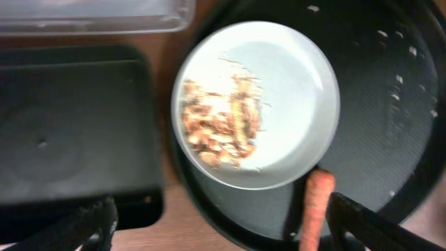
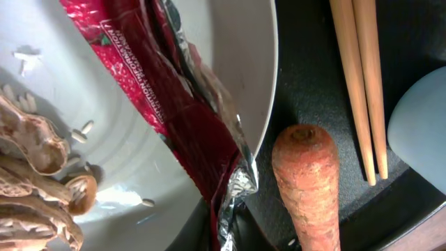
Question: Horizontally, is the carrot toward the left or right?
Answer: right

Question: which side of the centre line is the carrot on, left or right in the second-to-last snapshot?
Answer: right

